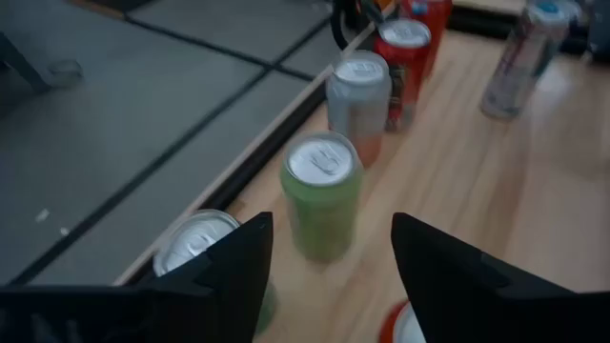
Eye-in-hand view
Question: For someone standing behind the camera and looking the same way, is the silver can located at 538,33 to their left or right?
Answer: Right.

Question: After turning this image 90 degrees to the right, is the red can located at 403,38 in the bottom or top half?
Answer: Bottom.

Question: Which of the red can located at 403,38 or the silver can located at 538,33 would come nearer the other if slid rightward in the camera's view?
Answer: The red can.

